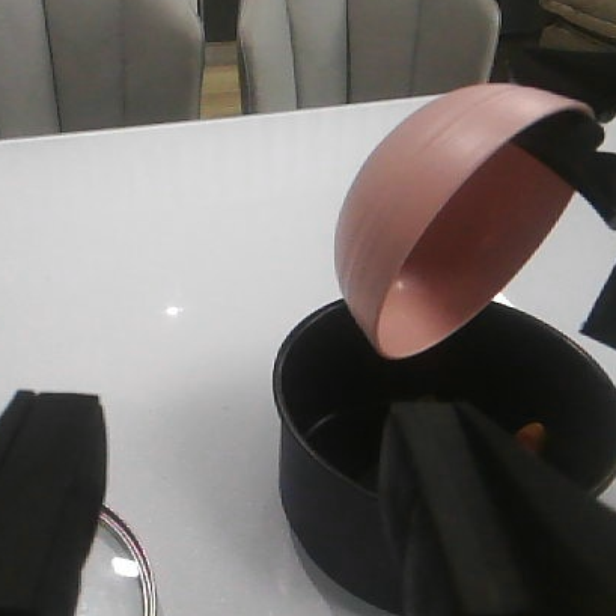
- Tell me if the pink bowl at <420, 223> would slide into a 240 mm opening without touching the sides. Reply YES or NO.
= YES
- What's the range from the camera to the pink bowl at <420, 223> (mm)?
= 276
